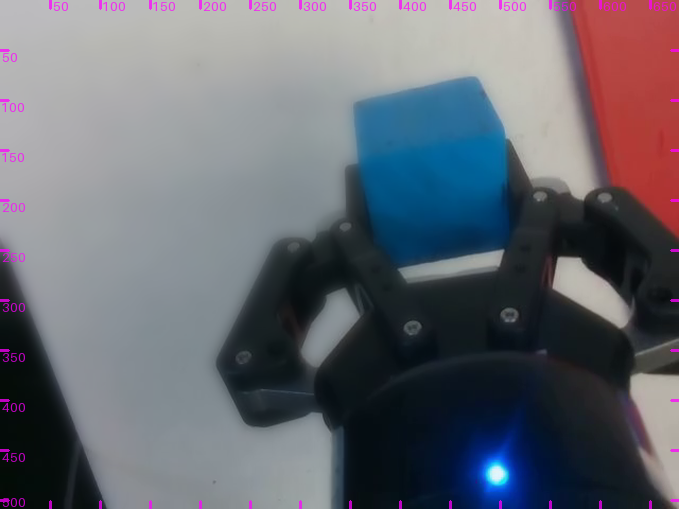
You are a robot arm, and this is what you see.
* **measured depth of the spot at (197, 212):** 47.9 cm
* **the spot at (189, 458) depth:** 62.8 cm
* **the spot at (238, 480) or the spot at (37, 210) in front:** The spot at (37, 210)
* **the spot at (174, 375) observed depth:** 57.0 cm
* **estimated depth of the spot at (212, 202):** 47.3 cm
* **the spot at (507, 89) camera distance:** 41.5 cm
